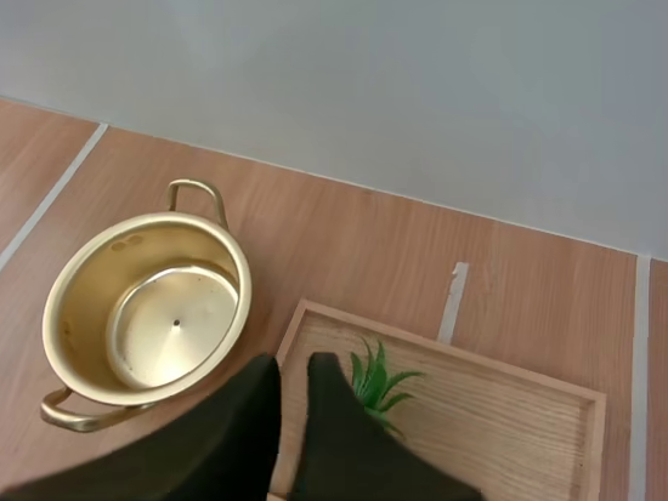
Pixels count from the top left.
- Give the depth of the surface at <198, 440> relative to the camera. Round it. Write numbers in words.
- three inches
- What depth would a depth sensor at the camera report for the surface at <132, 265>? Round it. Write numbers in words.
- seventeen inches
- how far away is the tray at <503, 423> from the camera in this shot
Round it. Write numbers in words.
- fifteen inches
